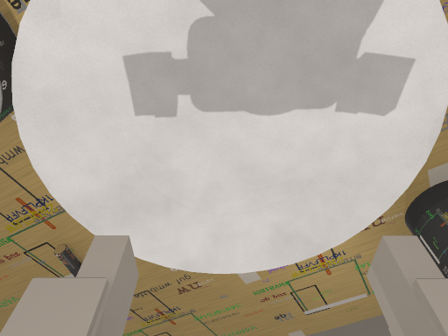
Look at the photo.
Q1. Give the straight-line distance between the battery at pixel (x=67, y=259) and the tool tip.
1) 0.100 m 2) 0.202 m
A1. 2

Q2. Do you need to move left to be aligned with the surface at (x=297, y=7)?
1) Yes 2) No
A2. 2

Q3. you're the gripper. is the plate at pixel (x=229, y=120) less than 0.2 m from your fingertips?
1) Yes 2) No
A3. 1

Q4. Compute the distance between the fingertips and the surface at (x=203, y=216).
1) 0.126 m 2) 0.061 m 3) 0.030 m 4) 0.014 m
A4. 1

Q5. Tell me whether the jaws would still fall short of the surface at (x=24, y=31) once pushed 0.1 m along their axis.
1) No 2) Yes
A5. 1

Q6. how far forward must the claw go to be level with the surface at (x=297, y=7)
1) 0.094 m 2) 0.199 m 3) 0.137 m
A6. 1

